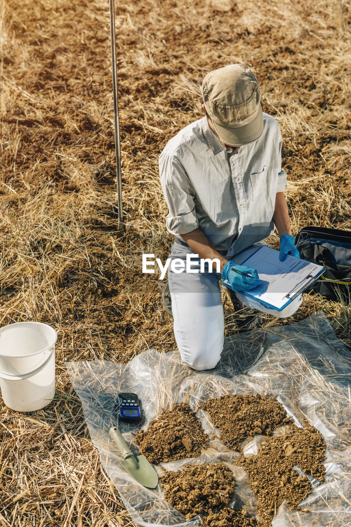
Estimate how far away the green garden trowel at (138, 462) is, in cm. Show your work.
Opposite edges: (109, 433), (157, 483)
True size ≈ 30.1 cm
Size in the image = √((157 − 109)² + (483 − 433)²) = 69 px
Focal length ≈ 440 px
Depth = focal length × true size ÷ size in the image = 440 × 30.1 ÷ 69 = 191.9 cm
